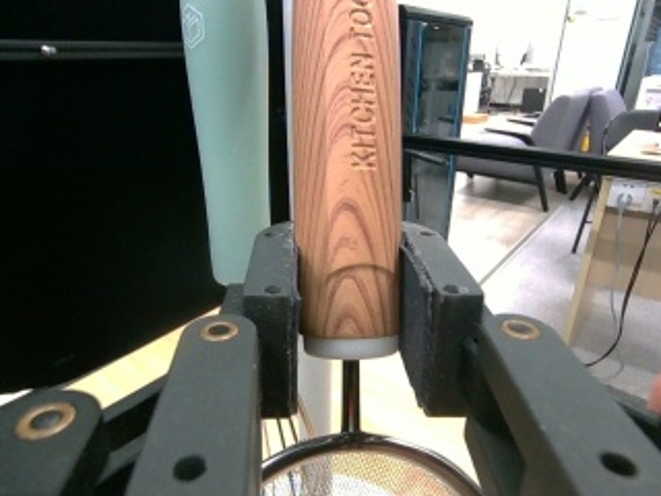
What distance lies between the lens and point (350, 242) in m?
0.093

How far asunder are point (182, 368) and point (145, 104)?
1237 millimetres

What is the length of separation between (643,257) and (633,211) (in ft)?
0.485

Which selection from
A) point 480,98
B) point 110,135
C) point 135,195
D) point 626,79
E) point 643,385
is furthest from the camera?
point 480,98

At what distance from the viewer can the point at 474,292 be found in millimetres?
76

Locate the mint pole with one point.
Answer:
(228, 133)

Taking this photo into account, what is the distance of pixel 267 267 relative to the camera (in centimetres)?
8.5

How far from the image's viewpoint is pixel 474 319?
0.077 metres

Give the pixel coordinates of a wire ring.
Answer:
(358,470)

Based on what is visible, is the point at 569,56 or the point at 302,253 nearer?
the point at 302,253

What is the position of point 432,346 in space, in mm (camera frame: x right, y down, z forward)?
(18, 17, 78)

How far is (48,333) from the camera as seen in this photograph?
3.685 ft

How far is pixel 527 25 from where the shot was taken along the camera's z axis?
447.2 centimetres

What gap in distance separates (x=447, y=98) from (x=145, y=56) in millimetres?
1267

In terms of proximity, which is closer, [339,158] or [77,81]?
[339,158]

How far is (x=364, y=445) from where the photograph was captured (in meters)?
0.093

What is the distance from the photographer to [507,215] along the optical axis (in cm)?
306.7

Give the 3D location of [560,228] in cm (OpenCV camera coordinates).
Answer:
(144.0, -12.4, 284.0)

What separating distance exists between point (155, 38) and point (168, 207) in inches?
17.65
